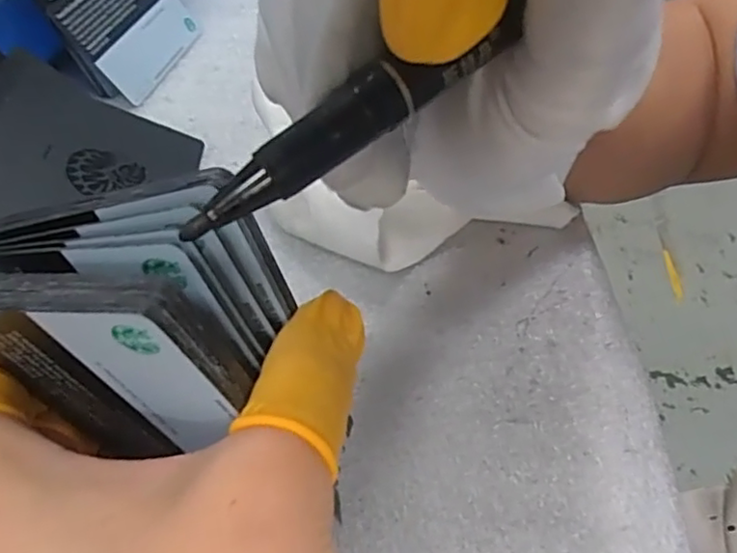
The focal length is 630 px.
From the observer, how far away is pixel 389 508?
0.560ft

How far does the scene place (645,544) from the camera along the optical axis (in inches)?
6.76

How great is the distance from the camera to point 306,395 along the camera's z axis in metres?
0.114

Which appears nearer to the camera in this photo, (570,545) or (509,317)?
(570,545)

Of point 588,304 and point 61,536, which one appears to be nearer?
point 61,536

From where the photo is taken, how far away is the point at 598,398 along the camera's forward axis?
20.2cm

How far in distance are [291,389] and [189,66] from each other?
264 millimetres

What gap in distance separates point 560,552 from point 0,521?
0.442 feet

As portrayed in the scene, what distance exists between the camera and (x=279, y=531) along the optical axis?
0.093m

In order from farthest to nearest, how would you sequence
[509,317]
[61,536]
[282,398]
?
[509,317] → [282,398] → [61,536]

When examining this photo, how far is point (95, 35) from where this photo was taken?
0.953 ft

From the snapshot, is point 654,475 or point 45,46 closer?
point 654,475

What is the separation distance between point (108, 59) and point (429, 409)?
0.220m

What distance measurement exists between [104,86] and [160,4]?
6.5 centimetres

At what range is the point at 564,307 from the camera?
0.749 feet

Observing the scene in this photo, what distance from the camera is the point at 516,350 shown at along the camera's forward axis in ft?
0.698

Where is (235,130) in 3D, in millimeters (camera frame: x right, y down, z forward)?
(-62, -67, 289)

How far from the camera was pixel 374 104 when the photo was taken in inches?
4.13

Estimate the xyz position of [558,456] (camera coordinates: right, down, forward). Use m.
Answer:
(0.055, 0.053, 0.185)

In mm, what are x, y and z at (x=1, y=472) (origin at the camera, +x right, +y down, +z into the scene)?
(-59, 32, 97)

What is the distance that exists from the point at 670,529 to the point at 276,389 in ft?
0.433

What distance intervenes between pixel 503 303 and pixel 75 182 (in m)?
0.163

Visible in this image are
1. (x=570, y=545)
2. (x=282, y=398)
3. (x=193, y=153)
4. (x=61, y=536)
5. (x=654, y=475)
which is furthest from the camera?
(x=193, y=153)
